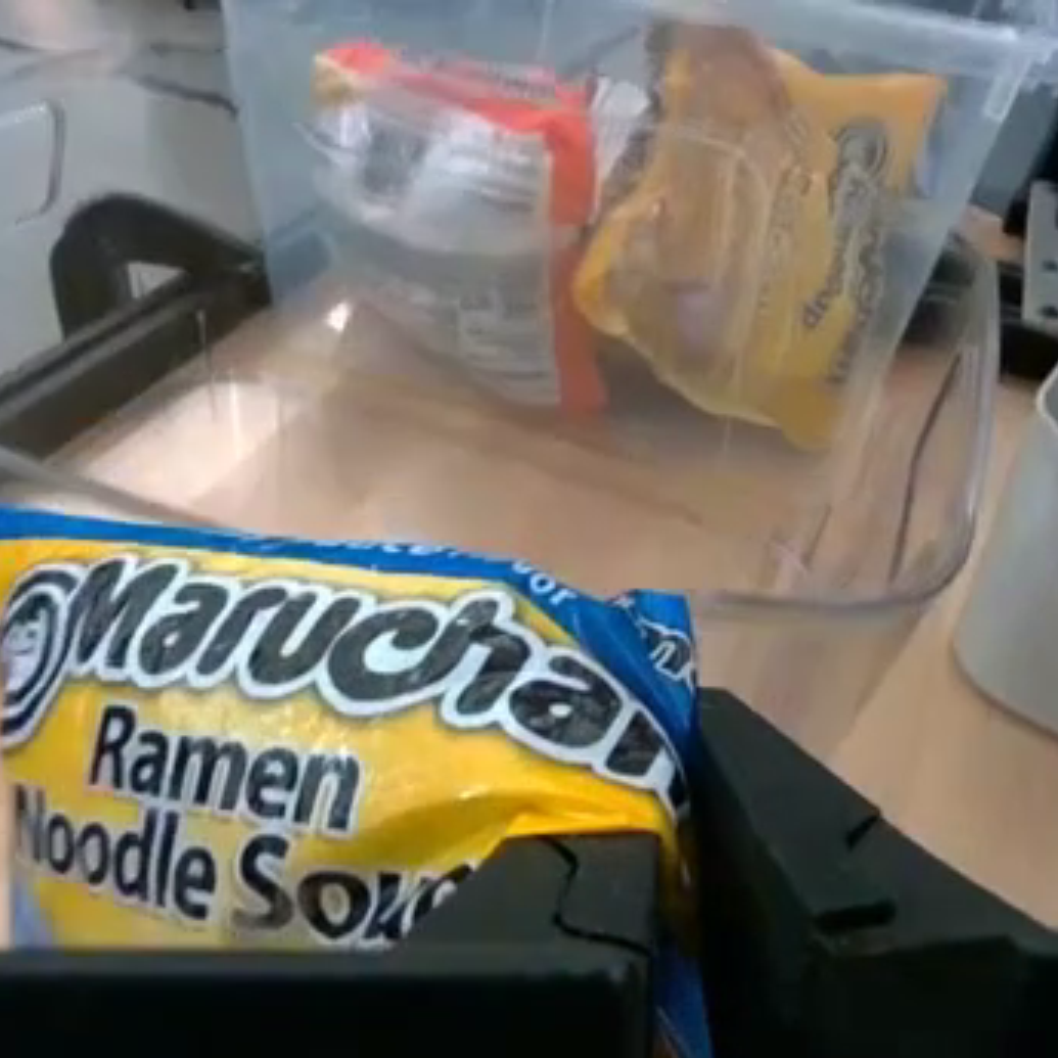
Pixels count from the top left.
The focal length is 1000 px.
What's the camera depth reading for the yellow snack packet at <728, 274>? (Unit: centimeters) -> Approx. 29.4cm
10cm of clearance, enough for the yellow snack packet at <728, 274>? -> Yes
